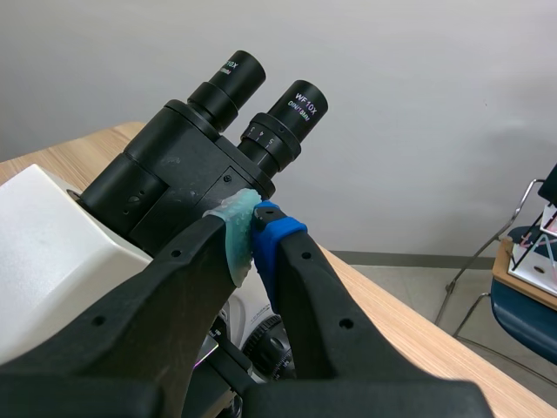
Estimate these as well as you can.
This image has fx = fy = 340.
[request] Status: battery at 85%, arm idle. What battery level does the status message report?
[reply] 85%
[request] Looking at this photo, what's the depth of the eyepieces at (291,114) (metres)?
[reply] 0.20 m
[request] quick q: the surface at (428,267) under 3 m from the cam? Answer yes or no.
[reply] Yes
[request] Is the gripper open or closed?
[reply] The gripper looks closed, with its fingertips together.
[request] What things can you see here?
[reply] Microscope, gripper, wooden tabletop, chair, wall, floor
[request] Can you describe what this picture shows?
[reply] A black gripper with teal and blue material on its fingertips is in front of a black and white microscope on a wooden table, with a chair off to the right.
